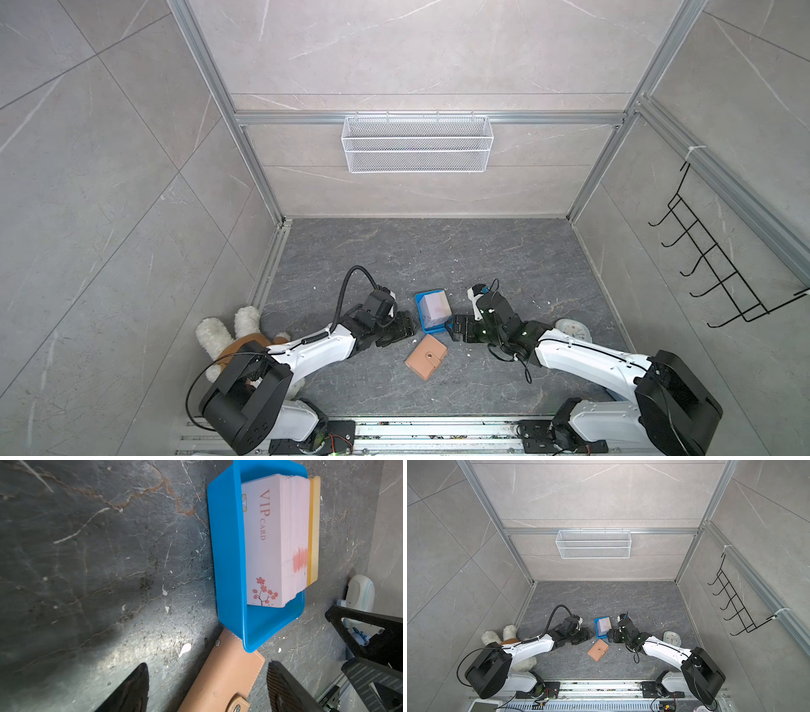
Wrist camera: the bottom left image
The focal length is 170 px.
Is the point at (274, 534) more distant from the camera than 9 inches?
=> nope
If I'm looking through this camera, how far away is the point at (164, 484)? No need to be exact.
=> 5 inches
What's the distance from my viewpoint to the blue tray seen at (226, 558)? No need to be exact.
=> 5 inches
What's the camera depth reading for the point at (75, 475)? No need to be exact.
=> 4 inches
camera to the point at (122, 489) distance pls
No need to be exact.
=> 4 inches
